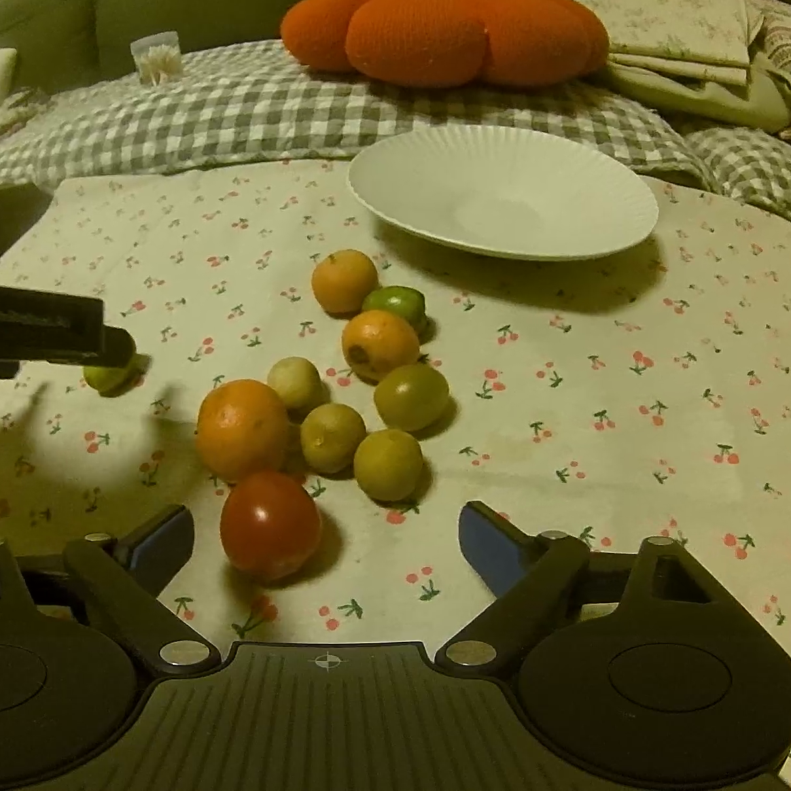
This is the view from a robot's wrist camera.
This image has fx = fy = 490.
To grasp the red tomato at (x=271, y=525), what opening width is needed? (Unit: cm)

Approximately 3.5 centimeters

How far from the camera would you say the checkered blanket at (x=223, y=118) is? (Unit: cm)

Approximately 42.0 centimeters

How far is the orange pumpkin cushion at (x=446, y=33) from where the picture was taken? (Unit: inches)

Approximately 12.7 inches

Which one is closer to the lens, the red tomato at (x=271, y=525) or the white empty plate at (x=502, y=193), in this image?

The red tomato

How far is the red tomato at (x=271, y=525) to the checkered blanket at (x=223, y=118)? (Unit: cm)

Approximately 42.1 centimeters

